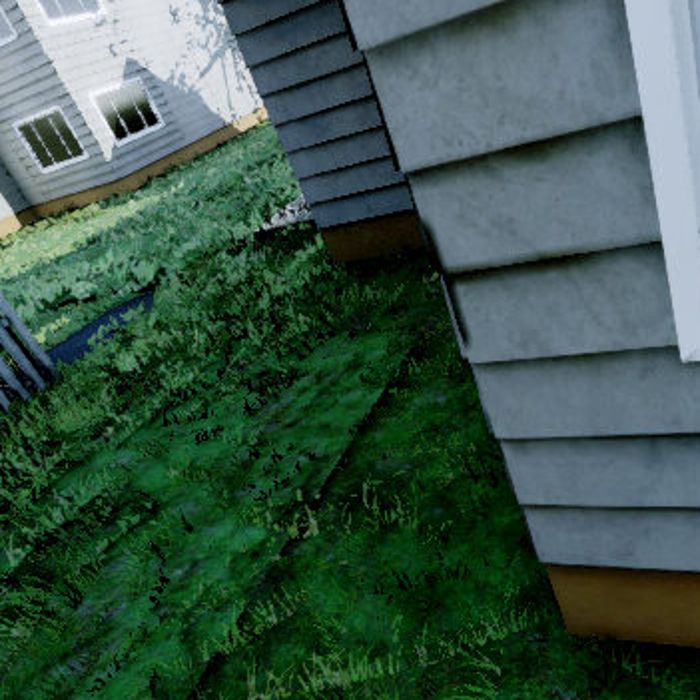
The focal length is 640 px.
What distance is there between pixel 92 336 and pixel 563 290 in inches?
283

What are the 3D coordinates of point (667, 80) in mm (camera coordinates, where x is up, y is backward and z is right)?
(468, -1049, 553)

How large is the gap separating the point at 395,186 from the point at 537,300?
4.48m

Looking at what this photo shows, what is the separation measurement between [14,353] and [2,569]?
119 inches

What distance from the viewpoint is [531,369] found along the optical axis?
153 centimetres

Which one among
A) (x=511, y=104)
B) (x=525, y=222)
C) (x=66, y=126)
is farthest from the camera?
(x=66, y=126)

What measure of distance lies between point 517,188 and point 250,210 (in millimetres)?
8738

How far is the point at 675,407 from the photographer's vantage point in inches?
55.0

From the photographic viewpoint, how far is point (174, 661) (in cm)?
284

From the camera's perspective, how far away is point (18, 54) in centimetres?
1724

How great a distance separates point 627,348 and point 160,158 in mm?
19776

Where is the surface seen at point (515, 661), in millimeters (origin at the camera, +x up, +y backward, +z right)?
(-1087, -2147, 584)

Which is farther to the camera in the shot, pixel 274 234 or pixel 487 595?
pixel 274 234

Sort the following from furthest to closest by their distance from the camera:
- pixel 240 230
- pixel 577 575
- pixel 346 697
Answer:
pixel 240 230 > pixel 346 697 > pixel 577 575

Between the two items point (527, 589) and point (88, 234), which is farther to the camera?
point (88, 234)

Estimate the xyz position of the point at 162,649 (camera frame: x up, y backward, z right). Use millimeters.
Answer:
(-1318, -2933, -799)

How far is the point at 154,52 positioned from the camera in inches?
773

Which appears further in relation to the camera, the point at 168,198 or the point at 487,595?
the point at 168,198

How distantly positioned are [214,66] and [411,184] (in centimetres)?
2243

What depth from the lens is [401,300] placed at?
5330mm

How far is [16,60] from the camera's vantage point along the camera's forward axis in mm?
17372

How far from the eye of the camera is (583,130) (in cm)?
117

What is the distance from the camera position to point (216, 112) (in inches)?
845
